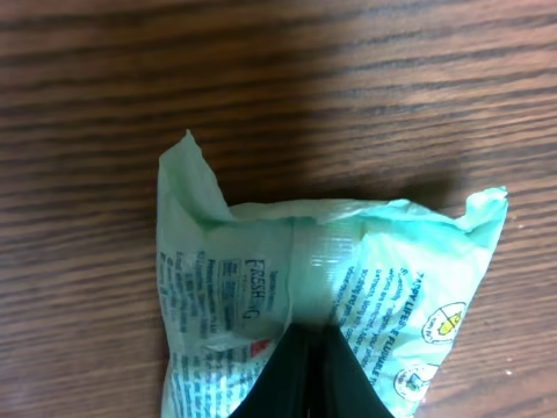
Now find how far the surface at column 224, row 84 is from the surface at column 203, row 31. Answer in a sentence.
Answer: From the surface at column 203, row 31 to the surface at column 224, row 84 it is 1.1 cm.
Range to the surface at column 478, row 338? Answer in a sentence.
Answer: Looking through the camera, the surface at column 478, row 338 is about 12.2 cm away.
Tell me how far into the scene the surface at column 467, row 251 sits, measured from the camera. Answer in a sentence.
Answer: The camera is separated from the surface at column 467, row 251 by 8.3 cm.
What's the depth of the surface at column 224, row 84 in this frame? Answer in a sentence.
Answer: The depth of the surface at column 224, row 84 is 8.5 cm.
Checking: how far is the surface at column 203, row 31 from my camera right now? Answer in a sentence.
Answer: Looking through the camera, the surface at column 203, row 31 is about 8.0 cm away.
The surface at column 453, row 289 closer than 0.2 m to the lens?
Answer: Yes
